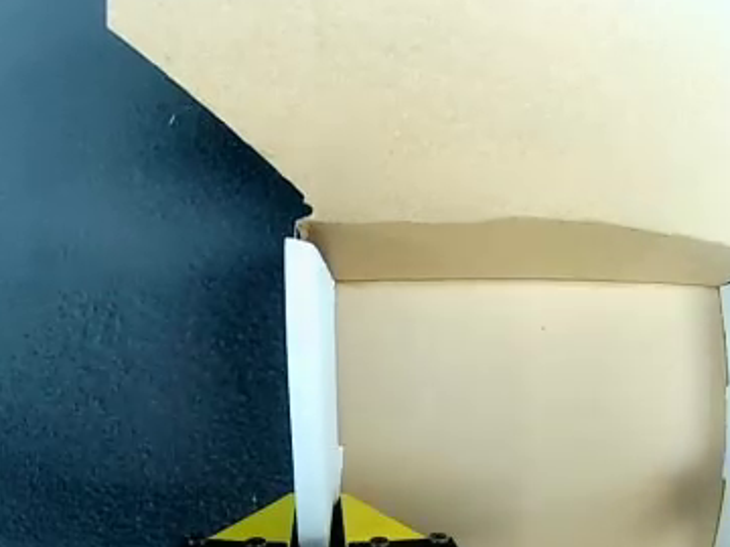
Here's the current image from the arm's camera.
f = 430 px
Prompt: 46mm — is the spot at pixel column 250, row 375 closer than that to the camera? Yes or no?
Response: no

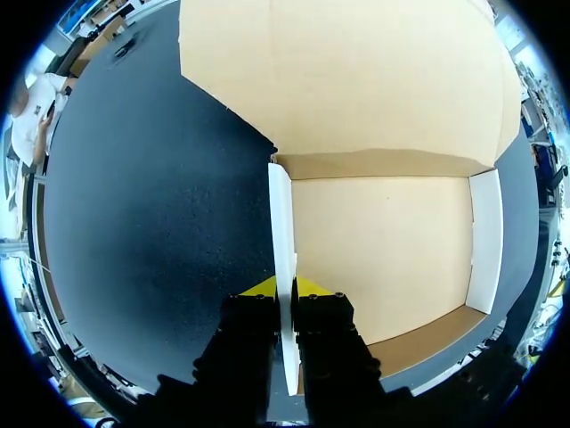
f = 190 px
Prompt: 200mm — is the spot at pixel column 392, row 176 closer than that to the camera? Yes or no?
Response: yes

